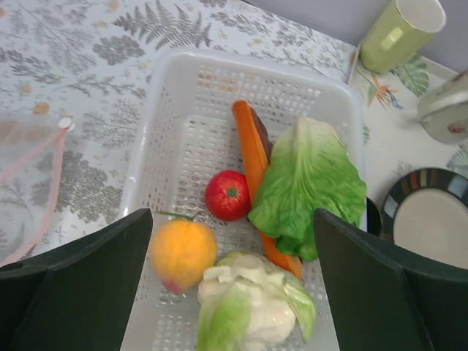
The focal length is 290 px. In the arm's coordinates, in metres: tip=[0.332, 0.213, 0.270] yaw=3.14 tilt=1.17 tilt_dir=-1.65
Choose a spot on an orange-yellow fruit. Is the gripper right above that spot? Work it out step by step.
Orange-yellow fruit: pixel (183, 246)
Where the gripper would land: (207, 241)
Error right in the image ≈ -0.025 m
Error up in the image ≈ -0.006 m
Image right, in the arm's axes = (cos(yaw), sin(yaw)) = (cos(3.14), sin(3.14)) = (-1.000, 0.002)
Image up, in the arm's axes = (-sin(yaw), cos(yaw)) = (-0.002, -1.000)
Move = error right * image right + error up * image up = -0.025 * (-1.000, 0.002) + (-0.006) * (-0.002, -1.000) = (0.025, 0.006) m
New position = tip + move = (0.332, 0.213) + (0.025, 0.006) = (0.357, 0.219) m
Distance to move = sqrt(0.025^2 + 0.006^2) = 0.026 m
Lined up (within 0.02 m)? 0.026 >= 0.02, so no
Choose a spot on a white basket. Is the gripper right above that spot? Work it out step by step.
White basket: pixel (187, 142)
Where the gripper would land: (207, 241)
Error right in the image ≈ -0.026 m
Error up in the image ≈ 0.148 m
Image right, in the arm's axes = (cos(yaw), sin(yaw)) = (cos(3.14), sin(3.14)) = (-1.000, 0.002)
Image up, in the arm's axes = (-sin(yaw), cos(yaw)) = (-0.002, -1.000)
Move = error right * image right + error up * image up = -0.026 * (-1.000, 0.002) + 0.148 * (-0.002, -1.000) = (0.026, -0.148) m
New position = tip + move = (0.332, 0.213) + (0.026, -0.148) = (0.358, 0.065) m
Distance to move = sqrt(0.026^2 + (-0.148)^2) = 0.150 m
Lined up (within 0.02 m)? 0.150 >= 0.02, so no
